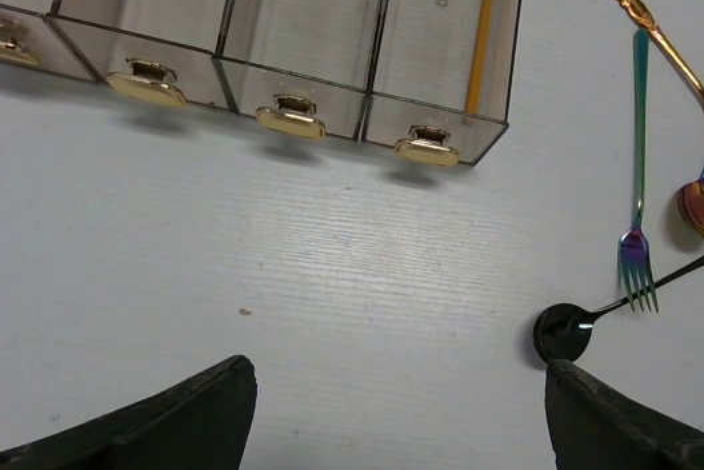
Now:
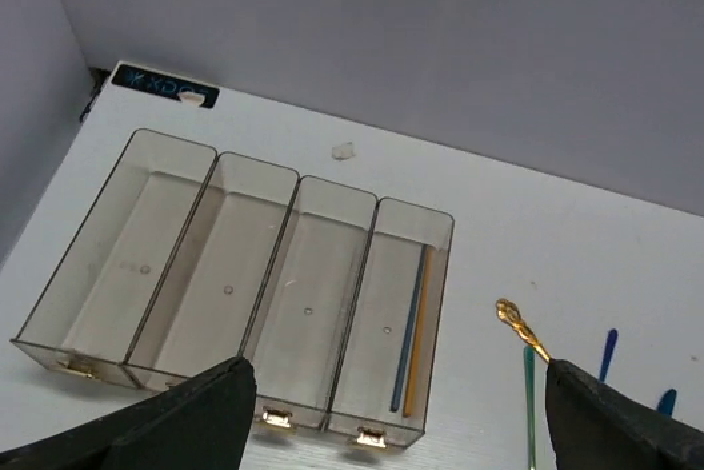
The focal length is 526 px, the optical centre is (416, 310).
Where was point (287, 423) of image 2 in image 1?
[310, 118]
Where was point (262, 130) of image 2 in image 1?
out of view
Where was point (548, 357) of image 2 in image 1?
[669, 44]
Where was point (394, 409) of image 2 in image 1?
[455, 112]
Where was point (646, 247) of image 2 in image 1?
out of view
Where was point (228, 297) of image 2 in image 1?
out of view
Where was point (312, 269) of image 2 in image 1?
out of view
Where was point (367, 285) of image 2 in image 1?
out of view
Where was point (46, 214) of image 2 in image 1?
out of view
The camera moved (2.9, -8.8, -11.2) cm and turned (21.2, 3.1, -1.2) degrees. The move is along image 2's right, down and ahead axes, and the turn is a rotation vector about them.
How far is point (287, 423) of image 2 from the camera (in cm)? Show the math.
Match in image 1: (310, 118)
Lens distortion: small
With the camera's turn undone = (310, 118) rotated by (-21.2, -3.1, 1.2) degrees = (289, 317)
Disparity in y = 317 - 423 = -106 px
Pixels from centre = 317 - 310 = 7 px
Depth = (focal length × move down - pixels from centre × move ahead) / disparity = (526 × (-8.8) - 7 × (-11.2)) / (-106) = (-4628.8 - (-78.4)) / (-106) = -4550.4 / (-106) = 42.9 cm
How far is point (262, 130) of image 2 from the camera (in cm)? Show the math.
Match in image 1: out of view, so can't triangulate
Depth ≈ 59.2 cm
